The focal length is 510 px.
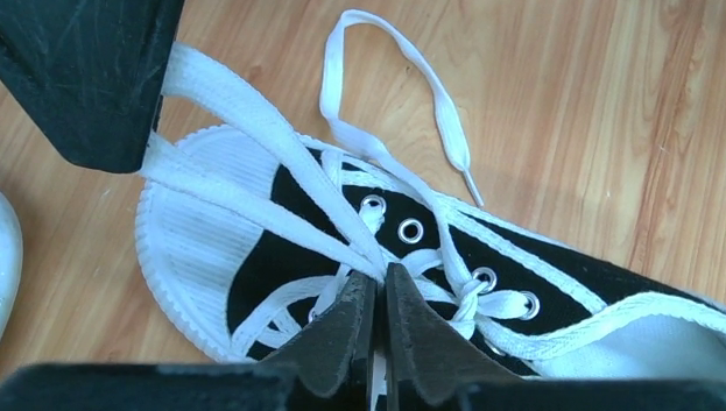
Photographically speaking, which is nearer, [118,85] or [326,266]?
[118,85]

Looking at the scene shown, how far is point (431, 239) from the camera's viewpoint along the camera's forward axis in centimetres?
16.8

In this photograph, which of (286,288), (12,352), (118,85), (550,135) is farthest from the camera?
(550,135)

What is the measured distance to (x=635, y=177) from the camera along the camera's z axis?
0.238m

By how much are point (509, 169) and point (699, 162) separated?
0.100 metres

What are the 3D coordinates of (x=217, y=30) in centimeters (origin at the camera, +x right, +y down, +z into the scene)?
(-6.7, -8.1, 23.7)

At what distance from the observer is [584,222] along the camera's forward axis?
9.10 inches

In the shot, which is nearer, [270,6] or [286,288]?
[286,288]

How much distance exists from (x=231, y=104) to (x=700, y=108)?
25.1cm

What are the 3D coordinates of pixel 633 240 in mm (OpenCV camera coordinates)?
(128, 17, 231)

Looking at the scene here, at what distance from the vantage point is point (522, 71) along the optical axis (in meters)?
0.246

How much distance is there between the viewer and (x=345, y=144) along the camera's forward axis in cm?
21.0

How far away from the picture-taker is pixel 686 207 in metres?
0.237

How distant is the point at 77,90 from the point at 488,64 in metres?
0.201

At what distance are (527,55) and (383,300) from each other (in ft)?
0.589

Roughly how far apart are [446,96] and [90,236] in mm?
165

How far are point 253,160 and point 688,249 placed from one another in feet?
0.671

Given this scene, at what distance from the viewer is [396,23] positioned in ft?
0.807

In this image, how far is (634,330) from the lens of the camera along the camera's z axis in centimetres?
17.4

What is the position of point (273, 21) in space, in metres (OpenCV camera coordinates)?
(-0.042, -0.087, 0.241)

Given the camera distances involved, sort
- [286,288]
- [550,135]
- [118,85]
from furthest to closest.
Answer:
[550,135]
[286,288]
[118,85]

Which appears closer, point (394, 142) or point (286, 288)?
point (286, 288)

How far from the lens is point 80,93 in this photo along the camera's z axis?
0.084 meters
